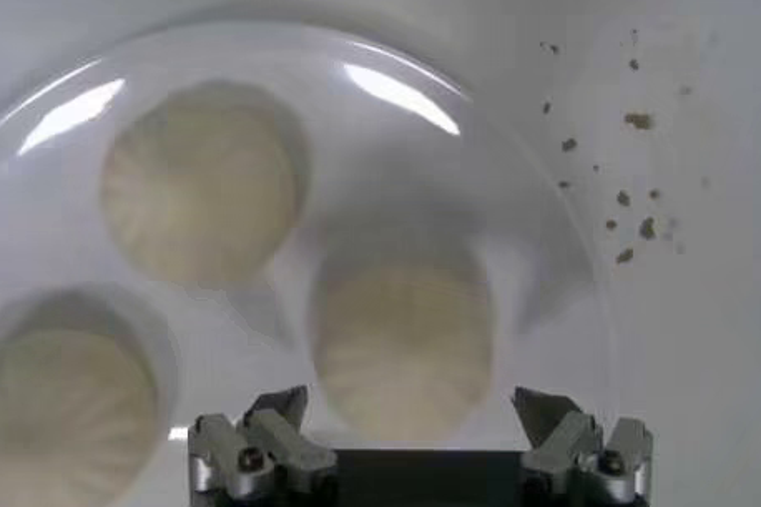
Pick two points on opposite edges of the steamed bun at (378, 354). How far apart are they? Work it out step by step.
Real span ≈ 8.4 cm
Endpoints: (314, 354), (490, 354)
Apparent span = 490 − 314 = 176 px
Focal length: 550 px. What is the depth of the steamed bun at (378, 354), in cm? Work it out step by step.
Depth = focal length × real span / apparent span = 550 × 8.4 / 176 = 26.2 cm
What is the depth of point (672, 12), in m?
0.278
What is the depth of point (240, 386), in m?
0.251
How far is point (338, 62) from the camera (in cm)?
24.2
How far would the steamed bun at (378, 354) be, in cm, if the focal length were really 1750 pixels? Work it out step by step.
Depth = focal length × real span / apparent span = 1750 × 8.4 / 176 = 83.5 cm
